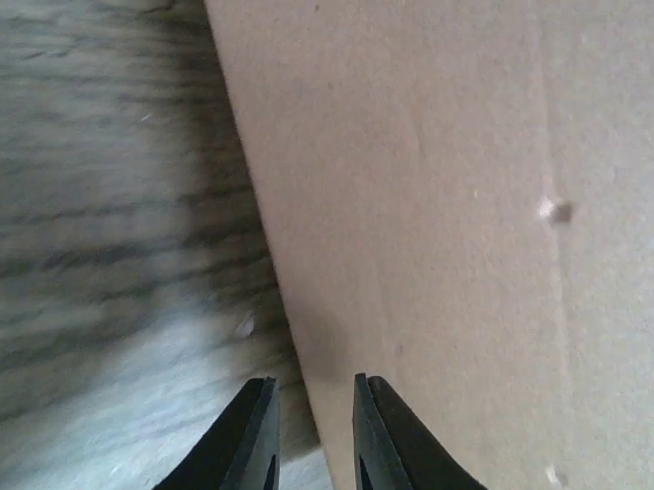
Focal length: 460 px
- pixel <242, 226> depth value: 12.5 cm
- sensor-to-pixel <299, 415> distance: 14.3 cm
- pixel <272, 460> depth (from camera): 8.6 cm
- Distance (pixel <162, 168>, pixel <299, 415>): 8.5 cm
